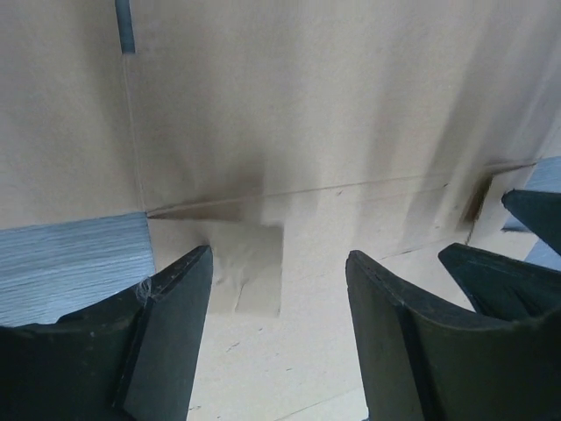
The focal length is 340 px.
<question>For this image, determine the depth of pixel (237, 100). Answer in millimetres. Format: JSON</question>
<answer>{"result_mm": 130}</answer>
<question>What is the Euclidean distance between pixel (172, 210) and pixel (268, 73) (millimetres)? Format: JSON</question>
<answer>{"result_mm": 68}</answer>
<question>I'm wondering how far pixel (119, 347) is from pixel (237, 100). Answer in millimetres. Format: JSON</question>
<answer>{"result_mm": 95}</answer>
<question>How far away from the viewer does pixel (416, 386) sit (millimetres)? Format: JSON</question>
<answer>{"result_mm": 71}</answer>
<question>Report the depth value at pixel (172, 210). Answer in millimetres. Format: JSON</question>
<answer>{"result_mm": 146}</answer>
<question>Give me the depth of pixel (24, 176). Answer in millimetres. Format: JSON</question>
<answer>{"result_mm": 116}</answer>
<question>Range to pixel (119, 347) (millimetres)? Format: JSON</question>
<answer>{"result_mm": 66}</answer>
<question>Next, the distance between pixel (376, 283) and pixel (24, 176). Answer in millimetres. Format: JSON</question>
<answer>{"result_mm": 122}</answer>
